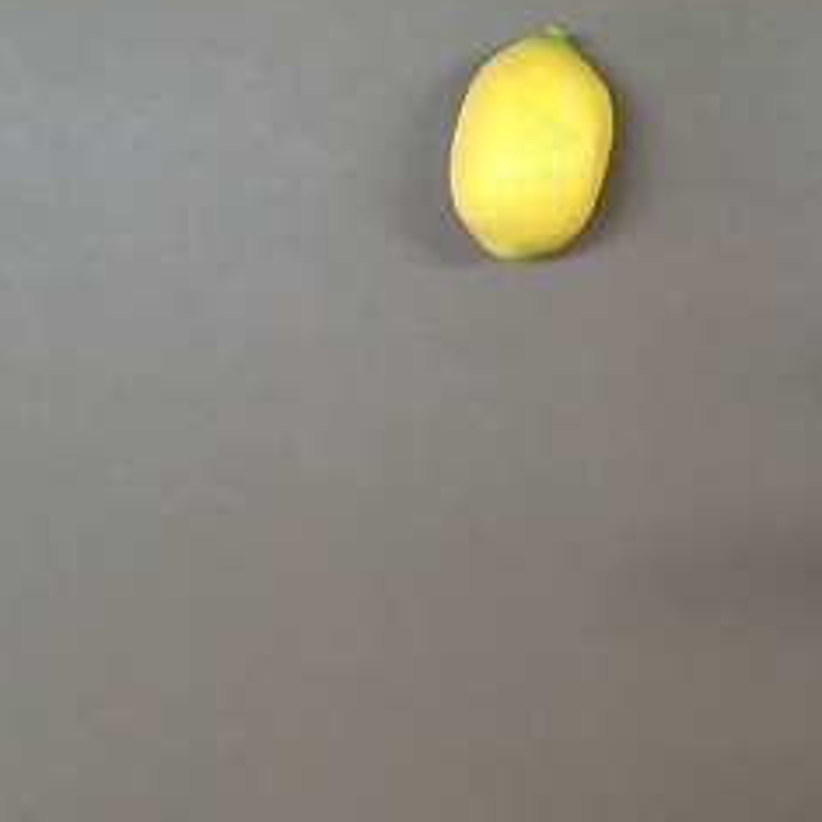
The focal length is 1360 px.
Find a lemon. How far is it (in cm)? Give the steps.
Position in the image: (533, 145)
Edges: (531, 36), (531, 253)
Span in the image = 253 − 36 = 217 px
Physical span ≈ 8.4 cm
Depth = focal length × physical span / span in the image = 1360 × 8.4 / 217 = 52.6 cm
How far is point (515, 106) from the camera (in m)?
0.517
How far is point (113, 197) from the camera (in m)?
0.579
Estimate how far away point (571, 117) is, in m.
0.518
